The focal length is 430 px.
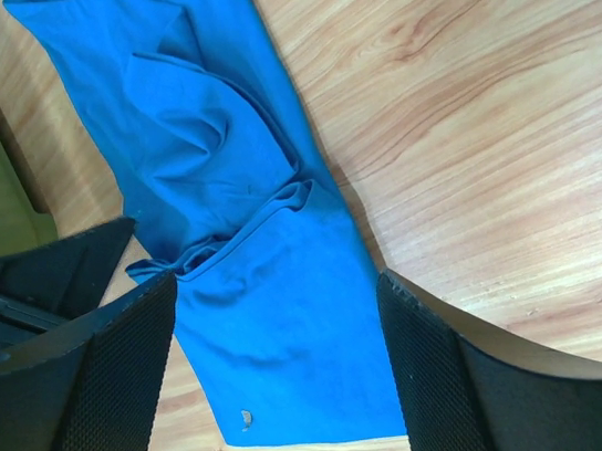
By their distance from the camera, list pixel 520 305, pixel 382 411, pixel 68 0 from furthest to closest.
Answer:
pixel 68 0 > pixel 382 411 > pixel 520 305

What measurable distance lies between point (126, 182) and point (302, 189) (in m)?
0.17

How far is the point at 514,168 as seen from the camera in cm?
22.6

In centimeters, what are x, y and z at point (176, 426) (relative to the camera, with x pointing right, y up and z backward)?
(-12.8, -20.6, -43.3)

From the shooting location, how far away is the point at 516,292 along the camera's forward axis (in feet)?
0.80

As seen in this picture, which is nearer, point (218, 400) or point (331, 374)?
point (331, 374)

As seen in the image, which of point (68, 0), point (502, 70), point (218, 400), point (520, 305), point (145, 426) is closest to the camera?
point (145, 426)

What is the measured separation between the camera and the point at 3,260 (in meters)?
0.25

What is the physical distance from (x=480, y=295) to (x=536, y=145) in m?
0.09

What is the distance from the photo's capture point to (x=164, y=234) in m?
0.33

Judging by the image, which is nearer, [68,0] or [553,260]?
[553,260]

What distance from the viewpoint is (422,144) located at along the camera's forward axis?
0.24 m

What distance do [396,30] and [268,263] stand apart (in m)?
0.16

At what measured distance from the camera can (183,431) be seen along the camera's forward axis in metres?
0.43

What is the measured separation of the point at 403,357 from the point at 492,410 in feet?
0.17

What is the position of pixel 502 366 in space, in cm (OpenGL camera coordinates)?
(3.2, -2.2, -6.9)

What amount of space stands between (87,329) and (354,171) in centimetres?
20.2

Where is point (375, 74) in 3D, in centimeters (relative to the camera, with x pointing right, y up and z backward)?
(4.2, 8.6, -24.4)

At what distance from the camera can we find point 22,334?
250 mm

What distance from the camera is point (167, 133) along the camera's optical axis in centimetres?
29.4

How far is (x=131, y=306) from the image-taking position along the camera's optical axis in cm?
10.3

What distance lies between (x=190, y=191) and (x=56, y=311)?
0.373ft

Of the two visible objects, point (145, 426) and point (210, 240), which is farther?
point (210, 240)
